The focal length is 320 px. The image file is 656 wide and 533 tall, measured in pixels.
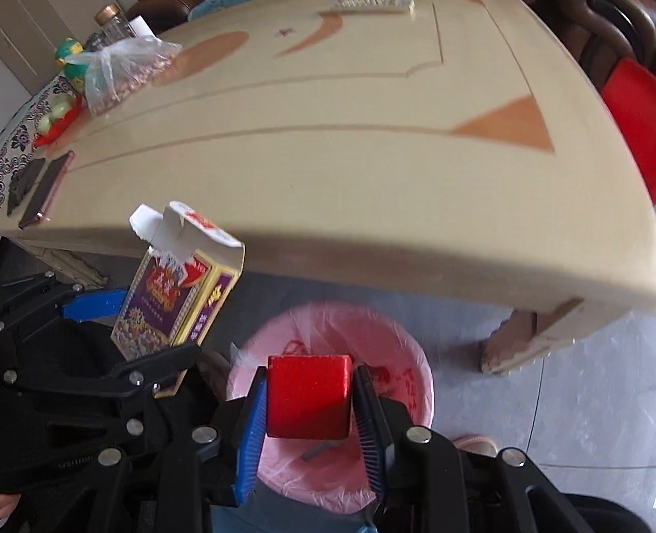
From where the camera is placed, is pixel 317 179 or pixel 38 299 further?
pixel 317 179

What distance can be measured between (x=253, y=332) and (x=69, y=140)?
647 mm

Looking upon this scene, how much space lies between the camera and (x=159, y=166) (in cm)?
31.9

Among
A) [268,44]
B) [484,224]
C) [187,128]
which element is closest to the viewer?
[484,224]

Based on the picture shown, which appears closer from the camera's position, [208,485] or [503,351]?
[208,485]

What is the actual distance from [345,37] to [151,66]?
0.398 meters

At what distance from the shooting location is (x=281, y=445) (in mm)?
426

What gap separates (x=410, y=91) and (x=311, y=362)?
0.963 ft

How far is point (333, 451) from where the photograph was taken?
477 millimetres

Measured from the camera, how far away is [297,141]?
0.278 m

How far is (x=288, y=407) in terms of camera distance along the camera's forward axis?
103mm

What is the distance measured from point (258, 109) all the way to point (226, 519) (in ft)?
1.799

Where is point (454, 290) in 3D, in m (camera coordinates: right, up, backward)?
(0.112, -0.020, -0.264)

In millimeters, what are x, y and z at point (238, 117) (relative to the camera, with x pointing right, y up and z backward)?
(-98, 170, -322)

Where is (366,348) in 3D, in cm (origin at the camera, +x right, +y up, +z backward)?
(6.0, -12.6, -48.1)

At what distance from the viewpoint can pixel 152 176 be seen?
0.314 m

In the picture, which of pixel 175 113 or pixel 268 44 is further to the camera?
pixel 268 44

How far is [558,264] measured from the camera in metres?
0.179

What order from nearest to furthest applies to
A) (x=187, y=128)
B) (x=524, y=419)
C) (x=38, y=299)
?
1. (x=38, y=299)
2. (x=187, y=128)
3. (x=524, y=419)

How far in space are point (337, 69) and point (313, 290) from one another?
1.650 ft

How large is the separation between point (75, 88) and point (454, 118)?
2.794 ft

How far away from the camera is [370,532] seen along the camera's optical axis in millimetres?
432

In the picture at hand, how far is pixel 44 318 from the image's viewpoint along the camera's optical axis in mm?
124
